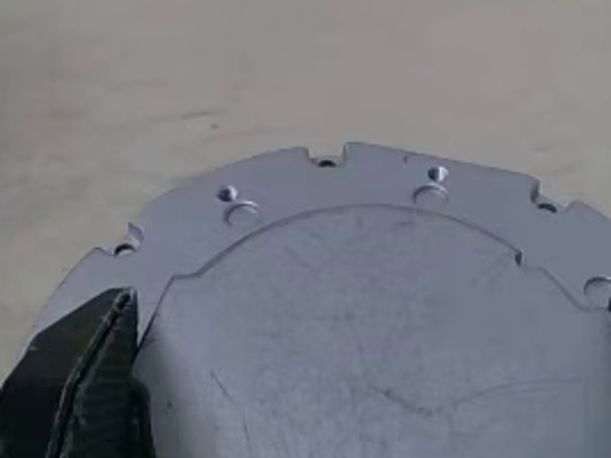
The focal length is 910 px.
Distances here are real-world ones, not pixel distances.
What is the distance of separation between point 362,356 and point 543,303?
22 mm

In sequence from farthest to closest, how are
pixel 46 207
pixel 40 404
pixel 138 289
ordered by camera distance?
pixel 46 207 → pixel 138 289 → pixel 40 404

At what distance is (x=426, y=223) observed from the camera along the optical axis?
112mm

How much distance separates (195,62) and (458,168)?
10.0 centimetres

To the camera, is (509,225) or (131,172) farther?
(131,172)

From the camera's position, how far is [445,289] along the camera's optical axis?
0.345 ft

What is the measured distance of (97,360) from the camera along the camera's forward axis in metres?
0.087

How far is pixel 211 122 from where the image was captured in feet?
0.627

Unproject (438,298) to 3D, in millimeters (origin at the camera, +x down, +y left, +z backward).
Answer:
(8, -15, -104)

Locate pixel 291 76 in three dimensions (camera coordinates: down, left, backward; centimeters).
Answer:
(-3.4, 0.3, -19.9)

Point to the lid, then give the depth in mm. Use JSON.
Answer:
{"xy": [381, 395], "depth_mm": 97}

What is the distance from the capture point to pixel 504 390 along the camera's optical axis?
0.097 meters

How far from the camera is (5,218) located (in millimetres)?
177

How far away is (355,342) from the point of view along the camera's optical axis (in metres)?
0.101

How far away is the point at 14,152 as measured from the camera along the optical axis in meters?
0.190

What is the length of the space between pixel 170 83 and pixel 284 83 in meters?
0.026

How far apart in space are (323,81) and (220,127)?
0.083 ft

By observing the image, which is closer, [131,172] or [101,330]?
[101,330]
